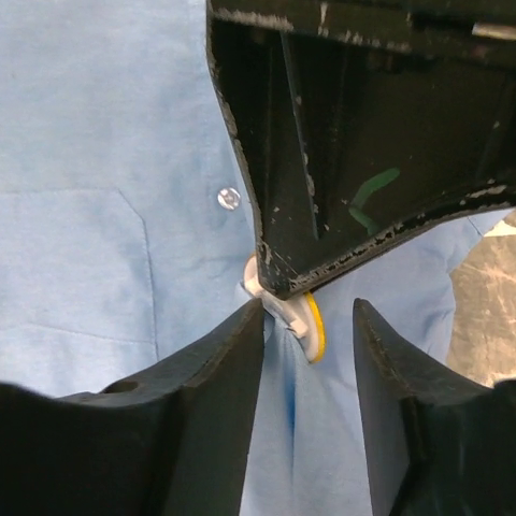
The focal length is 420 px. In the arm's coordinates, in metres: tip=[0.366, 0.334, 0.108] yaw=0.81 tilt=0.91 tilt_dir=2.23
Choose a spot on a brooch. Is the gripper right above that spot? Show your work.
Brooch: pixel (305, 320)
Where the gripper would land: (306, 308)
Offset right in the picture: about -0.003 m
Offset up in the picture: about -0.003 m
Picture right, in the arm's axes = (cos(yaw), sin(yaw)) = (cos(0.81), sin(0.81)) = (0.689, 0.724)
Picture up, in the arm's axes = (-sin(yaw), cos(yaw)) = (-0.724, 0.689)
Move = offset right * picture right + offset up * picture up = -0.003 * (0.689, 0.724) + (-0.003) * (-0.724, 0.689) = (0.000, -0.004) m
Target = tip + move = (0.366, 0.334) + (0.000, -0.004) = (0.366, 0.330) m
Length of the move = sqrt(0.000^2 + (-0.004)^2) = 0.004 m
Lined up (within 0.02 m)? 0.004 < 0.02, so yes
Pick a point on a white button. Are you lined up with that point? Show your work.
White button: pixel (229, 198)
Where the gripper would land: (306, 308)
Offset right in the picture: about -0.031 m
Offset up in the picture: about 0.052 m
Picture right, in the arm's axes = (cos(yaw), sin(yaw)) = (cos(0.81), sin(0.81)) = (0.689, 0.724)
Picture up, in the arm's axes = (-sin(yaw), cos(yaw)) = (-0.724, 0.689)
Move = offset right * picture right + offset up * picture up = -0.031 * (0.689, 0.724) + 0.052 * (-0.724, 0.689) = (-0.059, 0.013) m
Target = tip + move = (0.366, 0.334) + (-0.059, 0.013) = (0.307, 0.347) m
Length of the move = sqrt((-0.059)^2 + 0.013^2) = 0.060 m
Lined up (within 0.02 m)? 0.060 >= 0.02, so no
